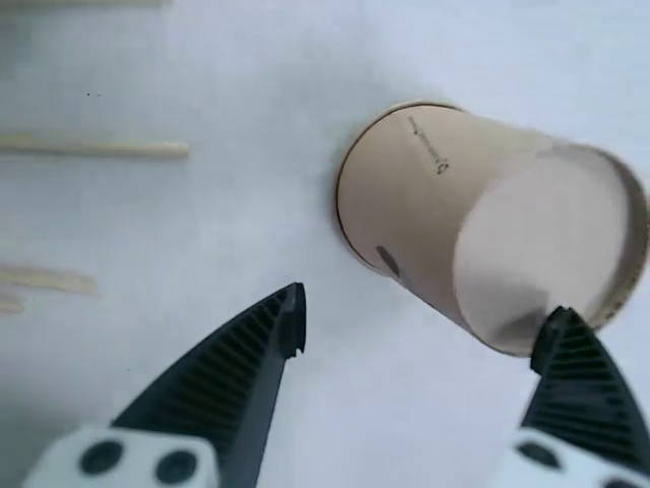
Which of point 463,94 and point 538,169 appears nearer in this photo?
point 538,169

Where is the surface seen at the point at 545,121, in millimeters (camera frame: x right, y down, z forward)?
(96, -49, 196)

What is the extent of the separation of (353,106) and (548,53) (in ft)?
0.28

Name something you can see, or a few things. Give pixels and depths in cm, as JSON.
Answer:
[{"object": "table", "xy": [153, 225], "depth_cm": 18.3}, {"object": "tipped cup", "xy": [437, 214], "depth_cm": 12.1}]

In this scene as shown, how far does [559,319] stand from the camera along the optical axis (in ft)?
0.38

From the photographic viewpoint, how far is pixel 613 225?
122 mm

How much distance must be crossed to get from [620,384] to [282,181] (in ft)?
0.43

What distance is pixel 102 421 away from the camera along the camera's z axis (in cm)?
19.8

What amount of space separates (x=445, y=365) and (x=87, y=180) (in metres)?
0.17

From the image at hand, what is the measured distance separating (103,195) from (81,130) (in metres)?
0.03

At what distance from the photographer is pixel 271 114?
0.18m

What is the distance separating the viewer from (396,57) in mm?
182

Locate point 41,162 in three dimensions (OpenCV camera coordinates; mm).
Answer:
(-103, -28, 172)

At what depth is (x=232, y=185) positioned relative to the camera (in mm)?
183

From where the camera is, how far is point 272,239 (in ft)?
0.62

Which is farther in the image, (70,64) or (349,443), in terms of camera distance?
(349,443)

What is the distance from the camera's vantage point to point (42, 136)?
0.557 feet

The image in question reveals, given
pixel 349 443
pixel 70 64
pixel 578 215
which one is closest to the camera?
pixel 578 215
